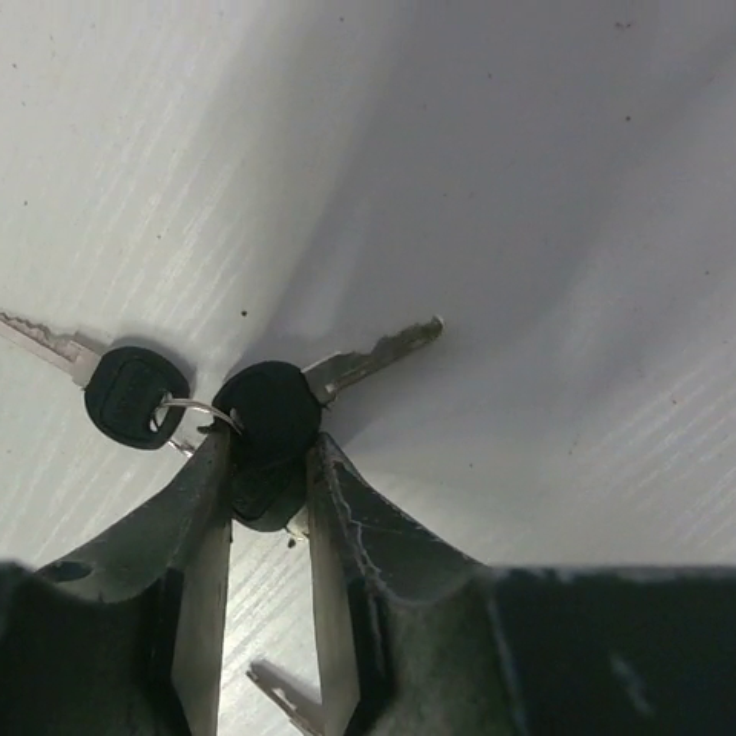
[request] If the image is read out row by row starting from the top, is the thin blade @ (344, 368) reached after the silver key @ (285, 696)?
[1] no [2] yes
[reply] 1
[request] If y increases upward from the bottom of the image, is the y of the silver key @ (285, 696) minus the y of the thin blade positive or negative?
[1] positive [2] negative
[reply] 2
